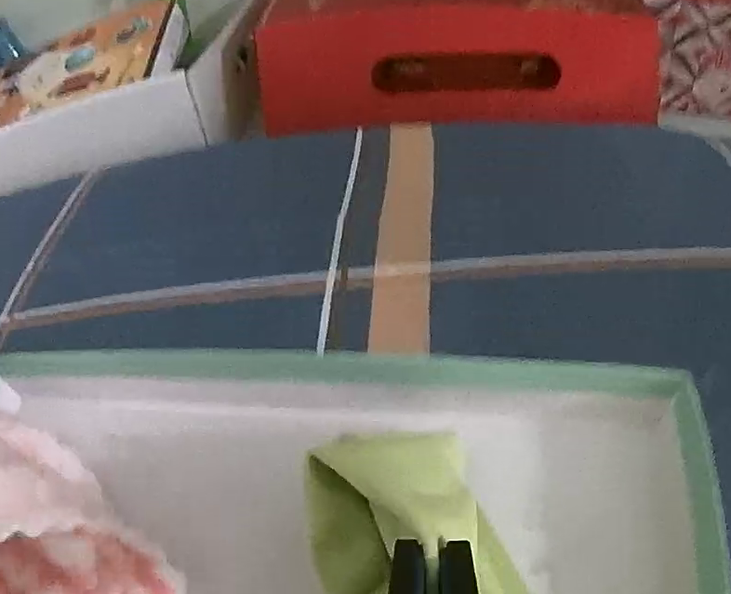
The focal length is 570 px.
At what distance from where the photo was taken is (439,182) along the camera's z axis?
0.310m

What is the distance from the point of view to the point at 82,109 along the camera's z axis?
40.3 centimetres

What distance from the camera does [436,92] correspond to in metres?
0.444

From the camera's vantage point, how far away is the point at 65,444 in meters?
0.218

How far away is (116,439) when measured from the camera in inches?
8.51

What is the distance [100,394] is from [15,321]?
4.39 inches

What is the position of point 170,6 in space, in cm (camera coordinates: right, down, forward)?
(-20.2, -30.4, 51.1)

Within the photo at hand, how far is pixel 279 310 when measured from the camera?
257mm

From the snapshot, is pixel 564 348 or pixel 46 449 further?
pixel 564 348

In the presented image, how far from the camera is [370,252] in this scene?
27.5cm

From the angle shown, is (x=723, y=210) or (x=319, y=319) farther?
(x=723, y=210)

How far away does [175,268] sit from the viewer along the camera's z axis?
290 mm

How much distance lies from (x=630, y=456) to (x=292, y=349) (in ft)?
0.464

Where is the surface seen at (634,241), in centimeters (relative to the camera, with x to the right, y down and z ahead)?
(13.1, -3.2, 26.0)

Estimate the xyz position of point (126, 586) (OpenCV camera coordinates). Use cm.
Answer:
(-7.6, 8.5, 14.9)

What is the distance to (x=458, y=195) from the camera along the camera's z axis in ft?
0.983

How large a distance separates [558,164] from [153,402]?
0.818ft

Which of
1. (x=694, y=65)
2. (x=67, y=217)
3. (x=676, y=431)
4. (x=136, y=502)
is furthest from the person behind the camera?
(x=694, y=65)

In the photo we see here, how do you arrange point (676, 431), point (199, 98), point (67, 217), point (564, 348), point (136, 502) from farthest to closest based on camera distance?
point (199, 98)
point (67, 217)
point (564, 348)
point (136, 502)
point (676, 431)

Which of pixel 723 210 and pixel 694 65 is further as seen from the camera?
pixel 694 65

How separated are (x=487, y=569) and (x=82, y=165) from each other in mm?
440

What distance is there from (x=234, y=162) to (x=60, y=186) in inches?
5.82

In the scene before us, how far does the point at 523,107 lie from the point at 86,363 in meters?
0.378
